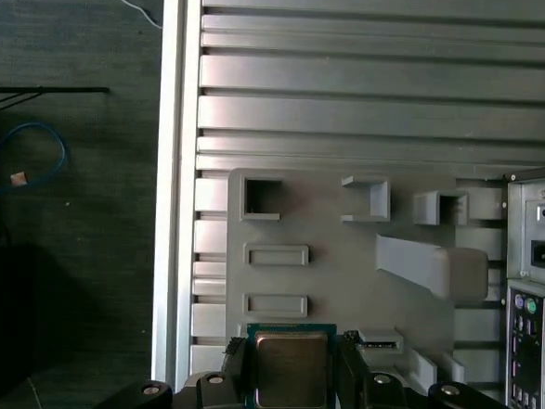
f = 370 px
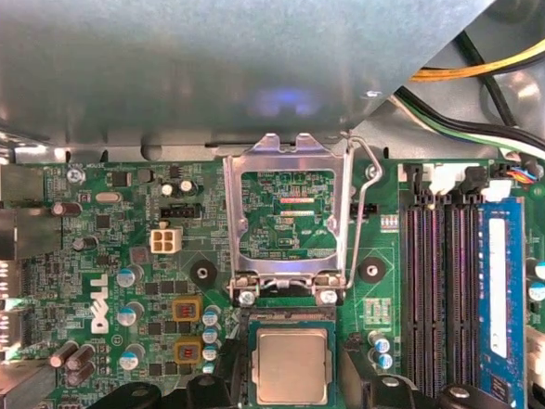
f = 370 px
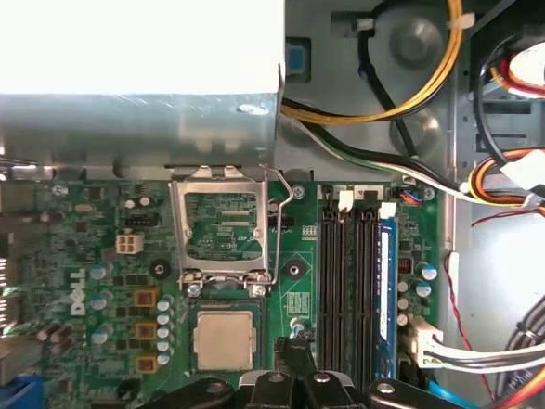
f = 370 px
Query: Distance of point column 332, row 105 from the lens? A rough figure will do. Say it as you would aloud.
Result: Nine inches
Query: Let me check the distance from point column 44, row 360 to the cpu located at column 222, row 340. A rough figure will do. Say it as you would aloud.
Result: Four inches
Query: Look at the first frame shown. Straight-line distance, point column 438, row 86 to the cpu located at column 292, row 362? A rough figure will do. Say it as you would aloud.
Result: Thirteen inches
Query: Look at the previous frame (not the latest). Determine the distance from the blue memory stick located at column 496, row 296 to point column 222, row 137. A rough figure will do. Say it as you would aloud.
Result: Five inches
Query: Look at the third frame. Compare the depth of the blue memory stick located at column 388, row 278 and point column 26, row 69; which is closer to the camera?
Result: Point column 26, row 69
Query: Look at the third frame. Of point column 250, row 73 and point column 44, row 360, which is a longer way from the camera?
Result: Point column 44, row 360
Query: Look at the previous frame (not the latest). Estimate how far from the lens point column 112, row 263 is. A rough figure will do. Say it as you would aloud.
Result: Six inches
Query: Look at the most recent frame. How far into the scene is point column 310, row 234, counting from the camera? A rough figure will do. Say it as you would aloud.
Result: Eight inches
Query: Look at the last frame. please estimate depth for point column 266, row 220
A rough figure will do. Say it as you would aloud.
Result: Eight inches
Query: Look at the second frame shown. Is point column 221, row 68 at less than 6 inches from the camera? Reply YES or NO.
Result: YES
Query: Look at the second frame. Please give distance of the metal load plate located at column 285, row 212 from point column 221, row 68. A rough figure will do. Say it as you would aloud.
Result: Four inches
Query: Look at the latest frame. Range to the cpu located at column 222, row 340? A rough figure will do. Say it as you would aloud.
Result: Eight inches
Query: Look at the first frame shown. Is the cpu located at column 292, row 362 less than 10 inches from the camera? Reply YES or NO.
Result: YES
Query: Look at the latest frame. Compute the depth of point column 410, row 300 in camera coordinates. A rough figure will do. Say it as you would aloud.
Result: Eight inches
